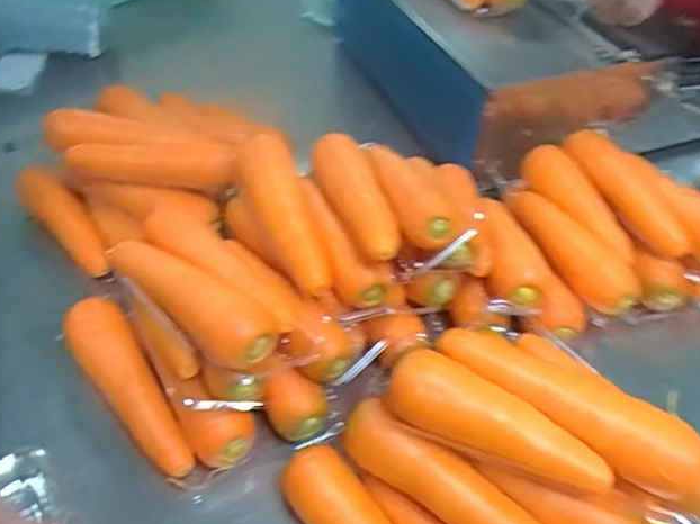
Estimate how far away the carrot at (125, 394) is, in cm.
58.3
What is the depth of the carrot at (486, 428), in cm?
45.6
